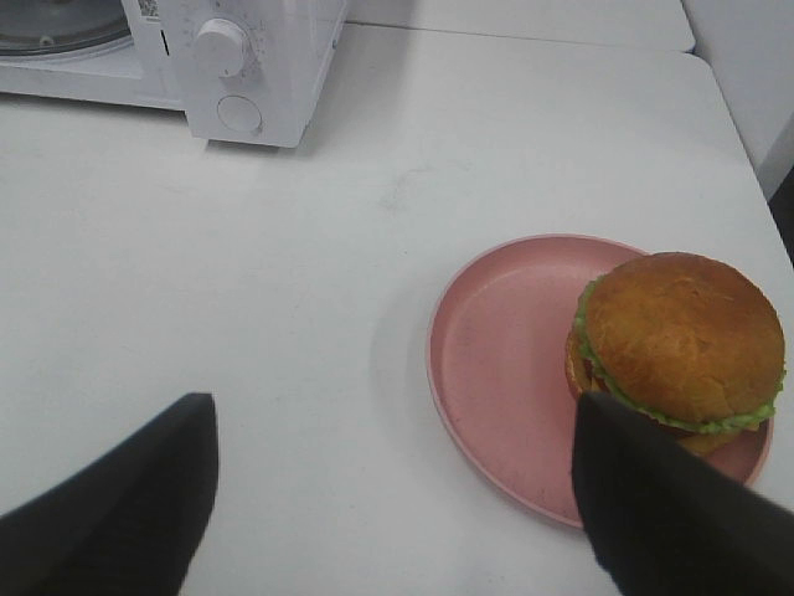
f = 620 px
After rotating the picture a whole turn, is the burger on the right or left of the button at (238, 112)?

right

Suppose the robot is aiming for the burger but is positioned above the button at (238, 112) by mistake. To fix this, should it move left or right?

right

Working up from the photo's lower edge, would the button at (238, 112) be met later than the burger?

yes

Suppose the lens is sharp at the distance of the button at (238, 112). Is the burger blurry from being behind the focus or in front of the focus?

in front of the focus

